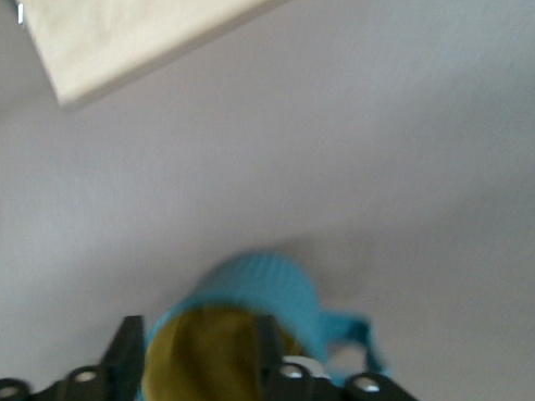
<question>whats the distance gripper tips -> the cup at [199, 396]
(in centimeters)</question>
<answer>7.0 cm</answer>
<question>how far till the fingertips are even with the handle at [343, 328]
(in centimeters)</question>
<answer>8.0 cm</answer>
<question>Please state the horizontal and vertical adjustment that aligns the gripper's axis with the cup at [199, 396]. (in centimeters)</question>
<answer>left: 0.2 cm, down: 5.5 cm</answer>
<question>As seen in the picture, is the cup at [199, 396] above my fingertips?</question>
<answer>no</answer>
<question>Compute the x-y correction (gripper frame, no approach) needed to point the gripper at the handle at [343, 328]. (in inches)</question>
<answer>right: 3.2 in, down: 1.4 in</answer>
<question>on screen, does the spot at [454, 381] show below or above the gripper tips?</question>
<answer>below</answer>
